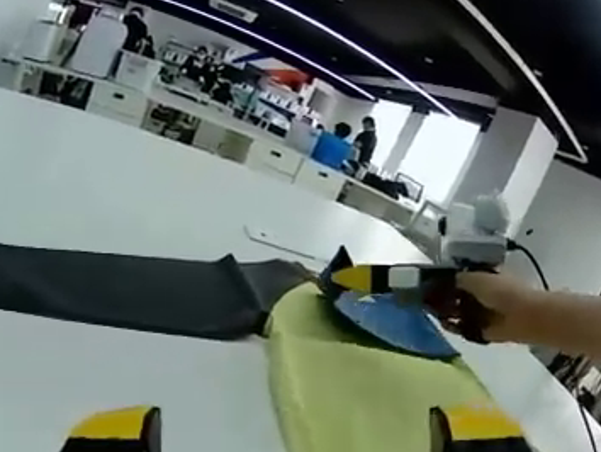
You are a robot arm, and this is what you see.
> What's the distance from my viewpoint to the spot at pixel (493, 223) in inches? Roughly is fine.
13 inches
> Which one is more distant from the lens: the garment at pixel (387, 320) or the dark grey flat sheet at pixel (106, 286)?
The garment
> Which is closest to the camera between the spot at pixel (396, 9) and the spot at pixel (207, 191)?
The spot at pixel (207, 191)
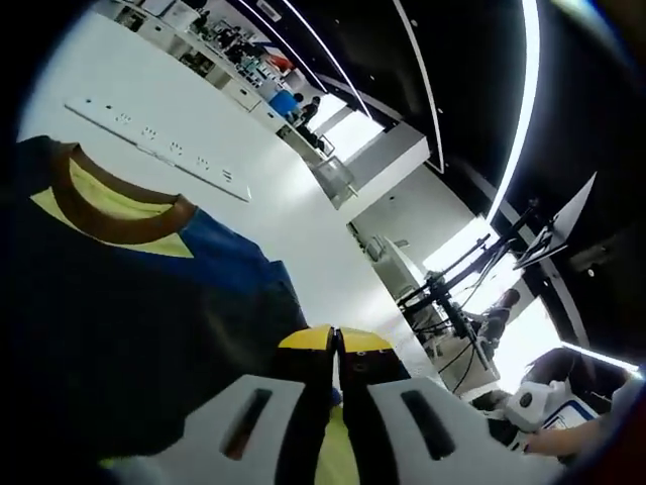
> What's the distance from my viewpoint to the spot at pixel (420, 106) in inches? Roughly is fine.
122 inches
> Which one is more distant from the lens: the spot at pixel (249, 134) or the spot at pixel (448, 218)?
The spot at pixel (448, 218)
> Which is closest to the camera between the spot at pixel (158, 255) and the spot at pixel (217, 158)?
The spot at pixel (158, 255)
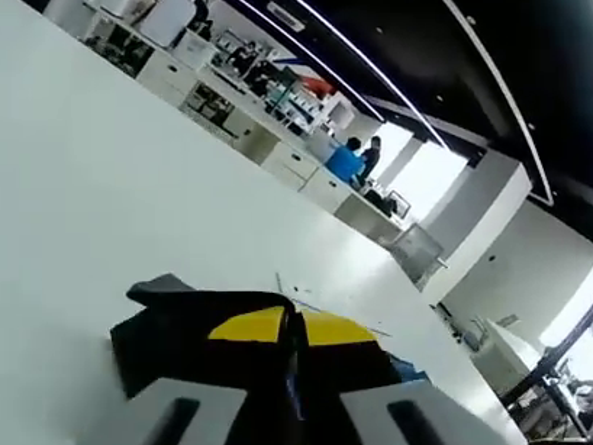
> What's the distance from my viewpoint to the spot at pixel (413, 57) in inches? Roughly is fine.
142 inches
> Which one is more distant from the lens: the spot at pixel (432, 290) or the spot at pixel (187, 44)?
The spot at pixel (432, 290)
> Which is closest to the camera between the spot at pixel (495, 106) and the spot at pixel (296, 0)?
The spot at pixel (495, 106)
